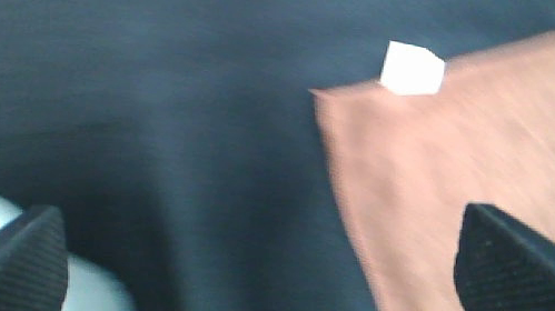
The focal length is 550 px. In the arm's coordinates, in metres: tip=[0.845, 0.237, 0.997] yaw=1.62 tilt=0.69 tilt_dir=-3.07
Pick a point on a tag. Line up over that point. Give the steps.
Tag: pixel (410, 69)
Going straight down, the gripper lands at: (258, 273)
Error right in the image ≈ 0.113 m
Error up in the image ≈ 0.149 m
Image right, in the arm's axes = (cos(yaw), sin(yaw)) = (cos(1.62), sin(1.62)) = (-0.049, 0.999)
Image up, in the arm's axes = (-sin(yaw), cos(yaw)) = (-0.999, -0.049)
Move = error right × image right + error up × image up = 0.113 × (-0.049, 0.999) + 0.149 × (-0.999, -0.049) = (-0.154, 0.106) m
Target = tip + move = (0.845, 0.237) + (-0.154, 0.106) = (0.691, 0.343) m
Length of the move = √((-0.154)² + 0.106²) = 0.187 m
Already lined up (within 0.02 m)? 0.187 ≥ 0.02, so no
